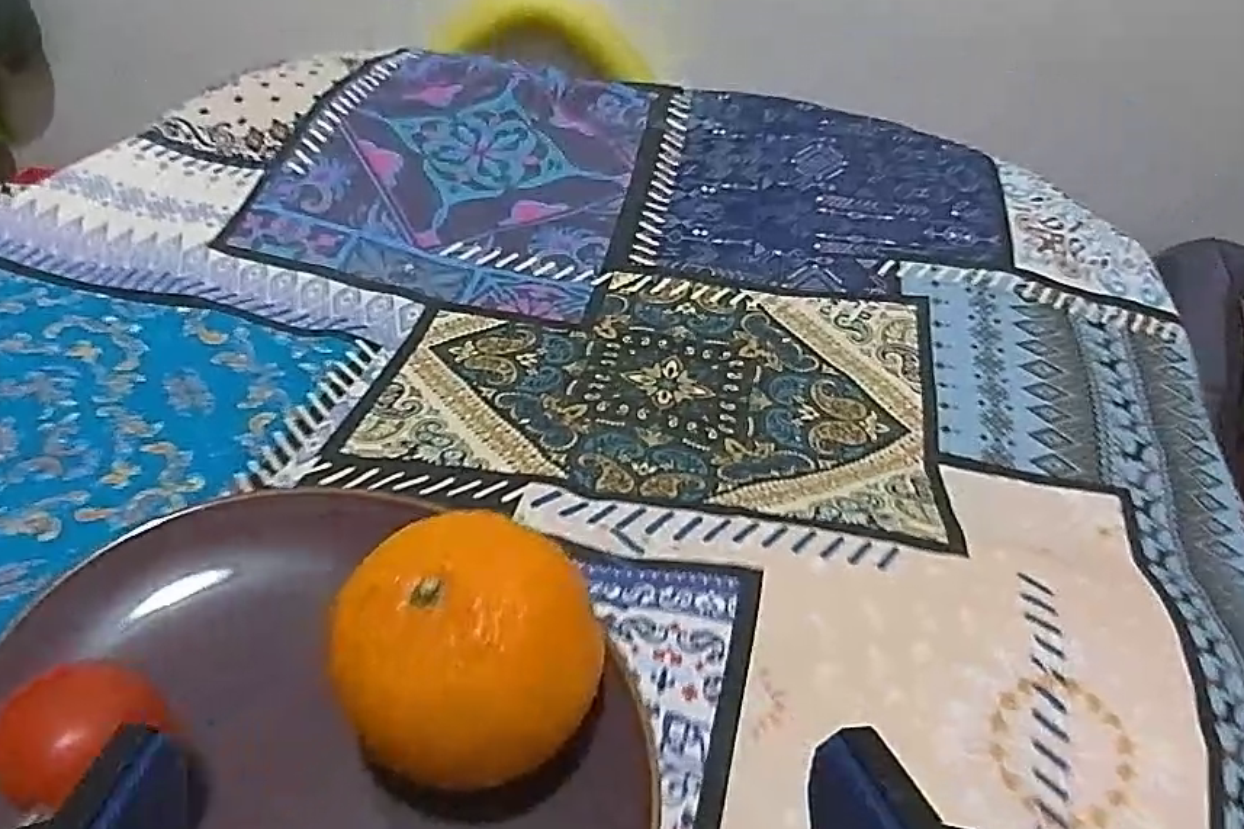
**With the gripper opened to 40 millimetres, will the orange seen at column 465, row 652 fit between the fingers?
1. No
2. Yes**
1

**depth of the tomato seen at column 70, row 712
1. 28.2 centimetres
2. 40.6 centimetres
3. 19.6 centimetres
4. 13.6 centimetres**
3

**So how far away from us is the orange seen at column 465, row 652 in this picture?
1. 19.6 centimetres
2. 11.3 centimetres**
1

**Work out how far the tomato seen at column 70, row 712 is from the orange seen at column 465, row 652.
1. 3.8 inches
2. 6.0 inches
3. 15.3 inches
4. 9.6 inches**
1

